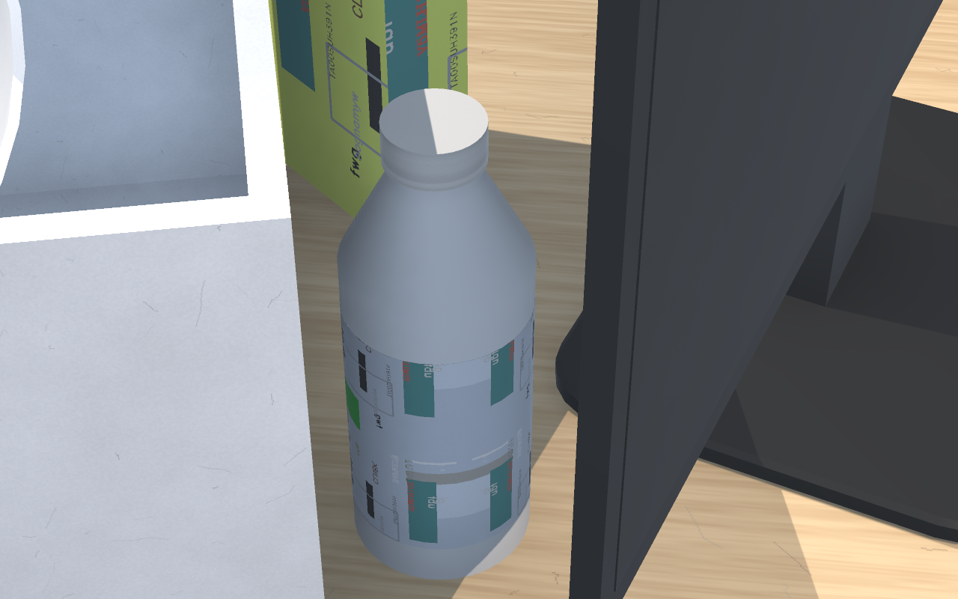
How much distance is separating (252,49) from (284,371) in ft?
0.25

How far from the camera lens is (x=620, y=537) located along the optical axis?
1.468 feet

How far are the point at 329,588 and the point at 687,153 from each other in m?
0.26

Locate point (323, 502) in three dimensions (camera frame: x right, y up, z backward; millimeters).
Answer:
(-52, -68, -635)

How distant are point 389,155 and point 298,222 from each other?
22.7 centimetres

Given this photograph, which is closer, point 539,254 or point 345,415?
point 345,415

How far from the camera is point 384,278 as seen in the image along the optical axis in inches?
21.08

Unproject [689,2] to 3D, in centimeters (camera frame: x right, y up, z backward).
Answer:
(4.0, 5.7, -36.5)

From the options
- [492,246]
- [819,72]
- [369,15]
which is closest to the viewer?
[819,72]

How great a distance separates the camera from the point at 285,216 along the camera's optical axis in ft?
1.32

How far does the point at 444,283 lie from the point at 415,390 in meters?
0.04

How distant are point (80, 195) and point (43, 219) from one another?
13.99 inches

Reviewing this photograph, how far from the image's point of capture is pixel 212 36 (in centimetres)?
71.4

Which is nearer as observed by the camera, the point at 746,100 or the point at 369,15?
the point at 746,100

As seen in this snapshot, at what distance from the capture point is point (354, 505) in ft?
2.04

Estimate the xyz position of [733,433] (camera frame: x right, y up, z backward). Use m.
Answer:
(0.086, -0.045, -0.644)

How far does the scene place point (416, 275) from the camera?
20.92 inches

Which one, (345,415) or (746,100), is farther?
(345,415)

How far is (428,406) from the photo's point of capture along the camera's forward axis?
0.56 metres

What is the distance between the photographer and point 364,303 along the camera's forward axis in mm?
541

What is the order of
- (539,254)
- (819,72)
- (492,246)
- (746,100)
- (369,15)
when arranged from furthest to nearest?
1. (539,254)
2. (369,15)
3. (492,246)
4. (819,72)
5. (746,100)

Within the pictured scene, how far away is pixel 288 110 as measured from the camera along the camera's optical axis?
74.5cm

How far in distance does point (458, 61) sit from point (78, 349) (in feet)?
1.00
